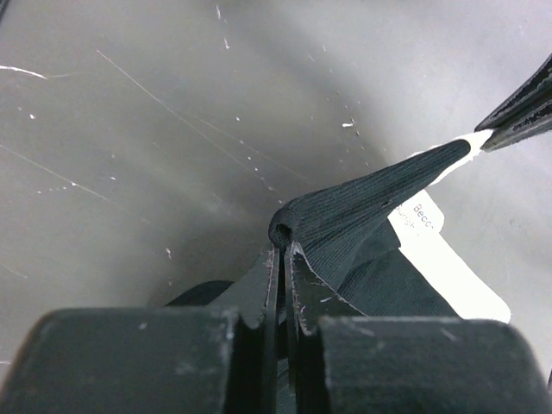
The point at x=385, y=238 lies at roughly 253 millimeters from the camera.
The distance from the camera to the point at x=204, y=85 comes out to 222 millimeters.
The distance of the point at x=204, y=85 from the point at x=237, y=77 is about 24 millimeters.
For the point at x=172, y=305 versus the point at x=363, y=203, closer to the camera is the point at x=363, y=203.
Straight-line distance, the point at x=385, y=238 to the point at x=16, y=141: 241 millimeters.
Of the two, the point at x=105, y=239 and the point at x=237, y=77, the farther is the point at x=237, y=77.
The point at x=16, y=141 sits 182 millimeters from the camera.
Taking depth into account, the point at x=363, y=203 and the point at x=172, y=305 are 129 millimeters apart.
